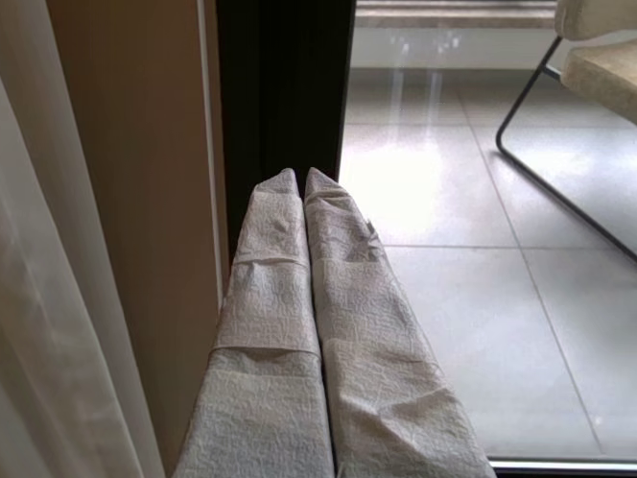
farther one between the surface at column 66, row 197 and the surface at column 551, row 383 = the surface at column 551, row 383
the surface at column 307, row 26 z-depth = 0.559 metres
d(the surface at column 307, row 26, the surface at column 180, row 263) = 0.240 metres
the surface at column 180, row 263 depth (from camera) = 0.557 metres
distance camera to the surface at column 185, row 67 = 0.431 metres
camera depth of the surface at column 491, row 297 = 1.250 metres
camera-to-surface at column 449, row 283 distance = 1.238 metres
